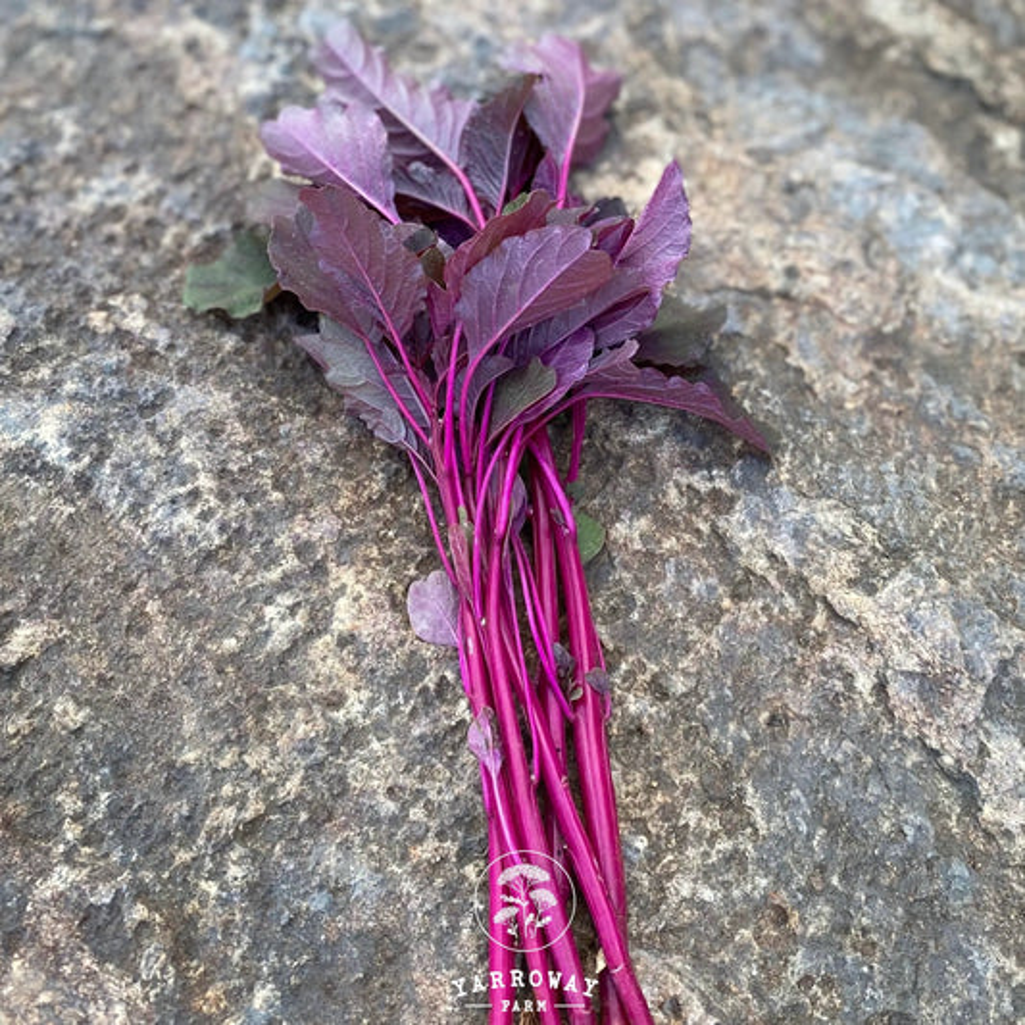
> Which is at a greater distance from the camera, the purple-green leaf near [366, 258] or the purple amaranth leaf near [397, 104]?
purple amaranth leaf
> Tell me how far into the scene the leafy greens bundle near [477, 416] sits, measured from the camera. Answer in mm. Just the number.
598
